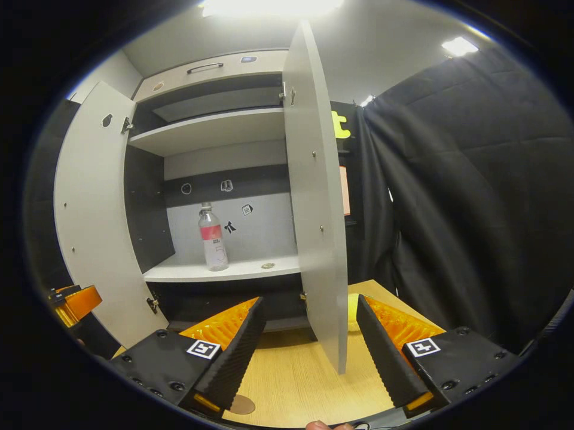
Q: Work out whether point <425, 301> or point <444, 159> is the more distant one.
A: Point <425, 301>.
Q: Work out whether point <420, 295> or point <180, 278> is the more distant one.
A: Point <420, 295>.
Q: Work out whether point <366, 131> or point <324, 189> is the more distant one.
A: Point <366, 131>.
Q: what is distance of point <414, 212> to the camera
In mm, please.
A: 823mm.
Q: Can you estimate how far point <444, 159> is from point <420, 295> (mm)?
A: 826mm.
Q: Point <180, 278> from point <324, 189>, distance (mm)?
A: 440mm.
